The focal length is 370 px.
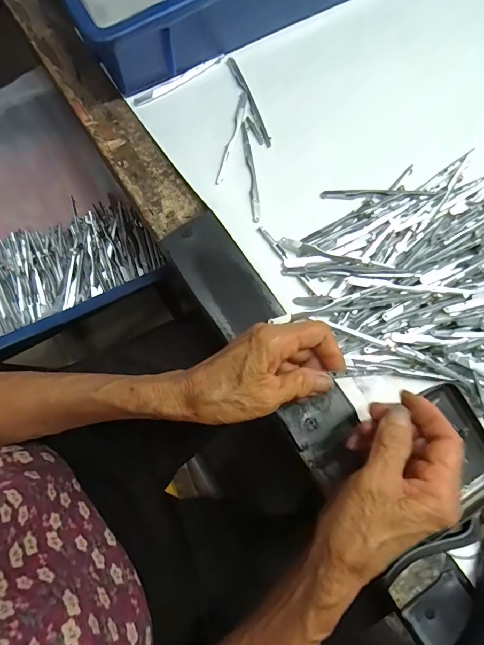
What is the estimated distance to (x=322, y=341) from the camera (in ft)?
0.813

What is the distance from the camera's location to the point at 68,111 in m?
0.481

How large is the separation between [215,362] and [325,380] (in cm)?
7.8

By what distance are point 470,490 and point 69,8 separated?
20.26 inches

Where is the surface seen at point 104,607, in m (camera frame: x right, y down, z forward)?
(-0.093, 0.193, 0.248)

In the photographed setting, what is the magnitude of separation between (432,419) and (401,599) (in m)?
0.163

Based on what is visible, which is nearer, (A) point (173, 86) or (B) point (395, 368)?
(B) point (395, 368)

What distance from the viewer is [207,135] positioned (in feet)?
1.148

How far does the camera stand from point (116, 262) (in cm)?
46.6

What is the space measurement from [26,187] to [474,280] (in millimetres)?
573

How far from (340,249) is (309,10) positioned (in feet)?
0.852

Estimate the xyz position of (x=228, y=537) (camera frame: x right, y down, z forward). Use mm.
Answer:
(-16, 249, 423)

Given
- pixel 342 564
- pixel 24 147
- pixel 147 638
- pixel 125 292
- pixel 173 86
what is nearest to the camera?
pixel 342 564

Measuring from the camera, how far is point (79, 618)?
0.225 meters

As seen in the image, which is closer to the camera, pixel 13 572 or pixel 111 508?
pixel 13 572

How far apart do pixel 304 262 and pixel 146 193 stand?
158 mm

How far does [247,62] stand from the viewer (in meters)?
0.367

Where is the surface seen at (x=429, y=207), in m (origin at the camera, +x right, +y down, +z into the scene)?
(0.177, -0.108, 0.346)

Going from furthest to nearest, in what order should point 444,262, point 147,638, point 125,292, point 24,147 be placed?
point 24,147, point 125,292, point 444,262, point 147,638

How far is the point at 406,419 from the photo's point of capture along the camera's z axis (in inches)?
9.46

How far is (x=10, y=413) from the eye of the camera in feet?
0.849

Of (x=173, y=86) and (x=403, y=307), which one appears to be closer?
(x=403, y=307)

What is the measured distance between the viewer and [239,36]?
0.357 meters
